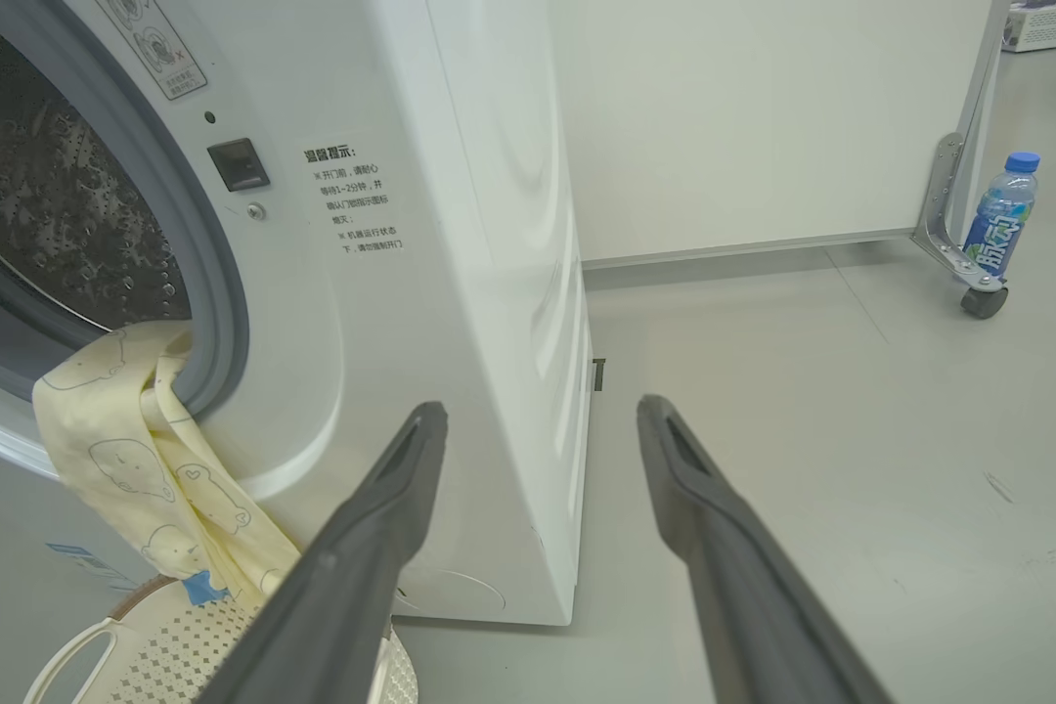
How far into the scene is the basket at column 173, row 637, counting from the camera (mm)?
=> 467 mm
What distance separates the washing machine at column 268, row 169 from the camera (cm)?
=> 22.2 cm
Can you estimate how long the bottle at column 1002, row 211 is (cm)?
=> 17.6 cm
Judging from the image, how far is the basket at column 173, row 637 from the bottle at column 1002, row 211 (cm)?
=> 121.1 cm
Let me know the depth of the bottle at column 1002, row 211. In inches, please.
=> 27.8 in
